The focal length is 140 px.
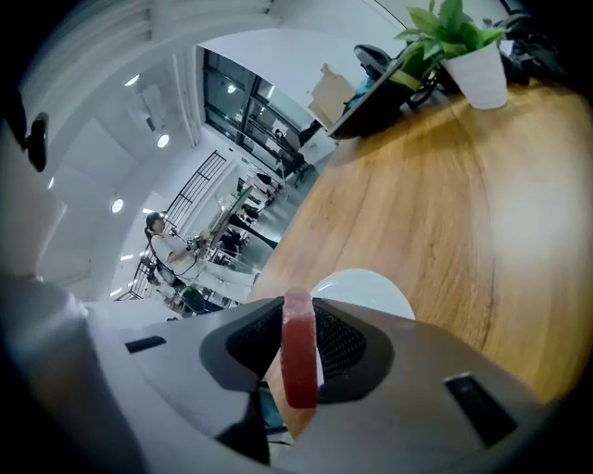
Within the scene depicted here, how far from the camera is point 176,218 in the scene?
4.56 m

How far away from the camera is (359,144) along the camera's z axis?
1.300ft

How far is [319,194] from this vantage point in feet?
1.42

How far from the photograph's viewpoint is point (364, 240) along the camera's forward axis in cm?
19.1

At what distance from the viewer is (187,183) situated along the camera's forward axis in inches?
183.92

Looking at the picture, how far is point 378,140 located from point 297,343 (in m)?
0.46

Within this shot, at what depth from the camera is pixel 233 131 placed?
4361 millimetres

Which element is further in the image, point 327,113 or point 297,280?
point 327,113

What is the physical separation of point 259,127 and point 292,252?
4.99 m

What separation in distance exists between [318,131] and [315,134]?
94 mm

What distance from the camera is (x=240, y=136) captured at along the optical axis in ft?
14.57

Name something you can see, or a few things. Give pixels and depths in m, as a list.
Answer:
- plate [365,290]: 0.138 m

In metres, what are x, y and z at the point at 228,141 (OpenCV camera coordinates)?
(-2.805, -3.697, 4.638)

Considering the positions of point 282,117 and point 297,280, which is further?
point 282,117

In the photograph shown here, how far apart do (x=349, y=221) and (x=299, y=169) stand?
338.4 centimetres

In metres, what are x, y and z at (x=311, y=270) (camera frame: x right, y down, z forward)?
(0.023, 0.067, 0.251)

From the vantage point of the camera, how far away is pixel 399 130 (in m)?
0.25

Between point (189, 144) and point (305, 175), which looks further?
point (189, 144)
